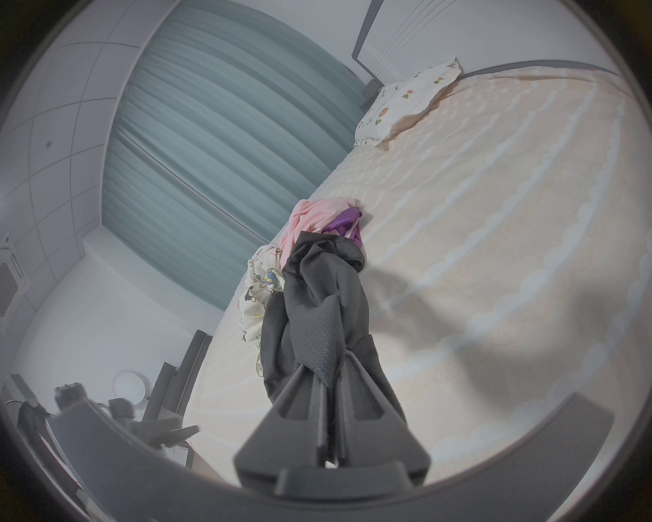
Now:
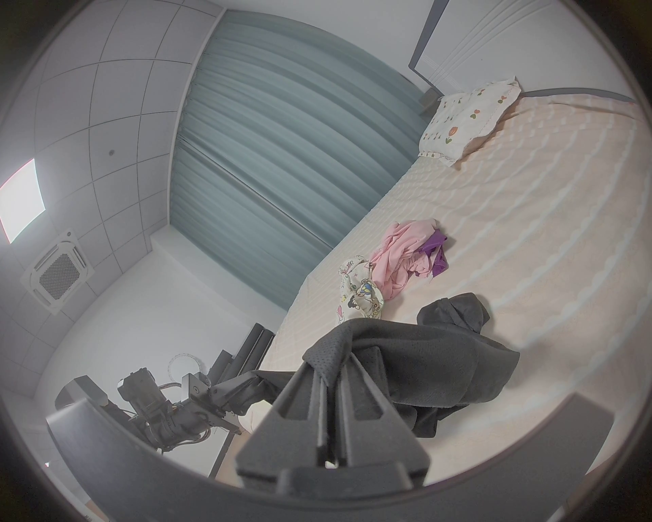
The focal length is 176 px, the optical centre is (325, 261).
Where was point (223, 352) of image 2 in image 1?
[166, 364]
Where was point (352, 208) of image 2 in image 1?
[288, 200]
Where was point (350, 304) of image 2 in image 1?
[247, 296]
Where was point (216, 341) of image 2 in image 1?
[158, 354]
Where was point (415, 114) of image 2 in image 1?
[356, 106]
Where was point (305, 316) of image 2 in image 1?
[235, 317]
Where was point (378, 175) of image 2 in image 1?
[314, 166]
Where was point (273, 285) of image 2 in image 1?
[212, 287]
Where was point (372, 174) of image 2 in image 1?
[309, 166]
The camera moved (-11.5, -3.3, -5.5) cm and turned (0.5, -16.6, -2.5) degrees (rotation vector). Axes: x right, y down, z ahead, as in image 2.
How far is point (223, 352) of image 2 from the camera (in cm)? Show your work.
In image 1: (166, 364)
Lens distortion: too large to triangulate
Estimated depth: about 210.8 cm
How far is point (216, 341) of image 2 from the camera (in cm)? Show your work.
In image 1: (158, 354)
Lens distortion: too large to triangulate
Estimated depth: about 234.3 cm
